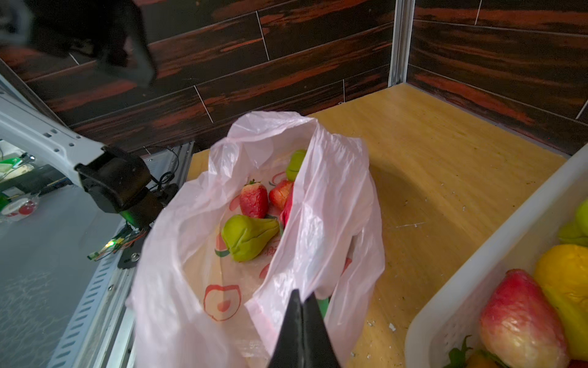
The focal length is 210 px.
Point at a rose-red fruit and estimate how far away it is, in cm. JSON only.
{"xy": [254, 203], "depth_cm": 36.6}
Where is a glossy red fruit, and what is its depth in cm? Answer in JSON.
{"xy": [280, 192], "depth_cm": 36.6}
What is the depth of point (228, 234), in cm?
30.9
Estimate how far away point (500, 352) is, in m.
0.158
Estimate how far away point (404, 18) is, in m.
0.610
